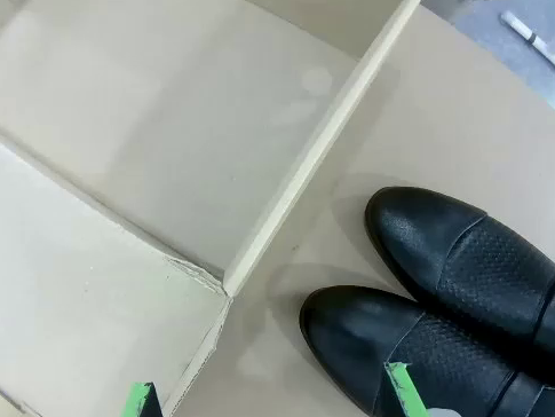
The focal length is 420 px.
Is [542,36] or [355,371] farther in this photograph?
[542,36]

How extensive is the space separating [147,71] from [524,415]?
341mm

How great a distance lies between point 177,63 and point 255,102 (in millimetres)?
65

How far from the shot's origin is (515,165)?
0.283 metres

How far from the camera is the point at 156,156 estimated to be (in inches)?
11.04

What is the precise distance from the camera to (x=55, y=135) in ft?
0.914

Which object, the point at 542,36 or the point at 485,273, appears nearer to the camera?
the point at 485,273

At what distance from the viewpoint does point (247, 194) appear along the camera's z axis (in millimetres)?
279

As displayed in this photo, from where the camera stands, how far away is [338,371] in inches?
9.39

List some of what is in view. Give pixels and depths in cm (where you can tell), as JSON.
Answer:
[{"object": "table", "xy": [272, 315], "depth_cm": 28.2}, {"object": "empty box", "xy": [318, 150]}, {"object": "shoes", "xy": [478, 268], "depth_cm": 22.5}]

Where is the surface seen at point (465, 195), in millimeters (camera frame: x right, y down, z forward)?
(136, -12, 283)

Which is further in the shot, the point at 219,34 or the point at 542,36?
the point at 542,36

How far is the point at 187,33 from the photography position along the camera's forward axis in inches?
11.42

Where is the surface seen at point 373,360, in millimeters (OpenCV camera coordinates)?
(56, 86, 225)

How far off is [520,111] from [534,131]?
0.063 feet

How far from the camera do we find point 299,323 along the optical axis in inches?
10.00

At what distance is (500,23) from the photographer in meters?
1.196

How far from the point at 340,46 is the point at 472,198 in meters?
0.144
